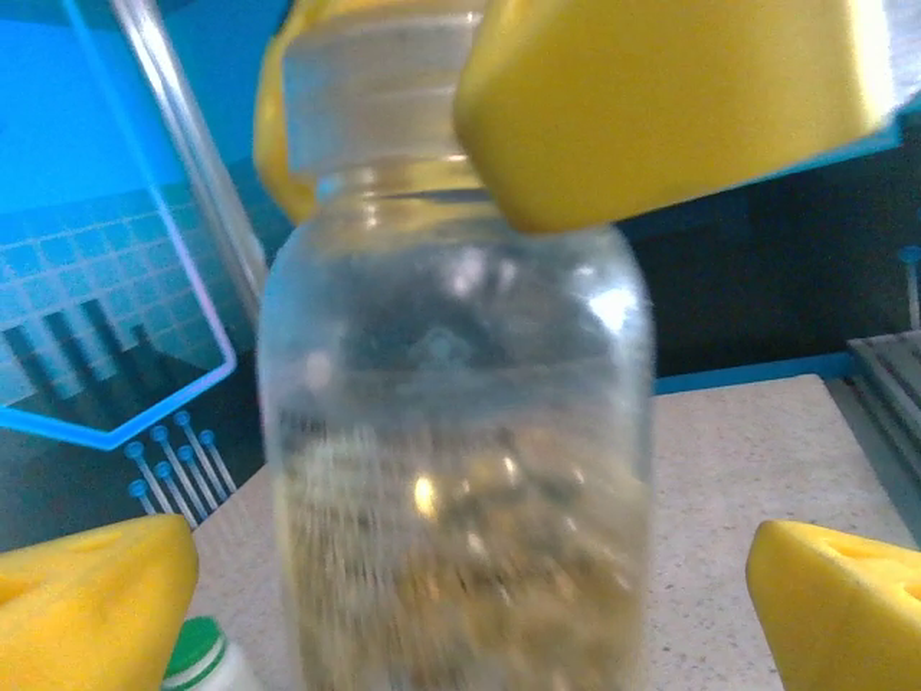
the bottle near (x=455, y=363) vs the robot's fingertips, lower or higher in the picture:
Higher.
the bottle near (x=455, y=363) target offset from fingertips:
1 mm left / 46 mm up / 19 mm back.
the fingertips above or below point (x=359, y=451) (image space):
Below.
